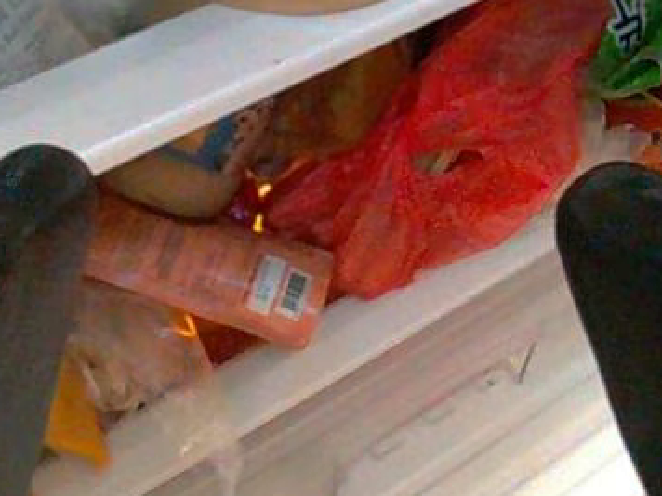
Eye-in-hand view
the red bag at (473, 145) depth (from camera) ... 35.6 cm
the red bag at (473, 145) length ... 18.0 cm
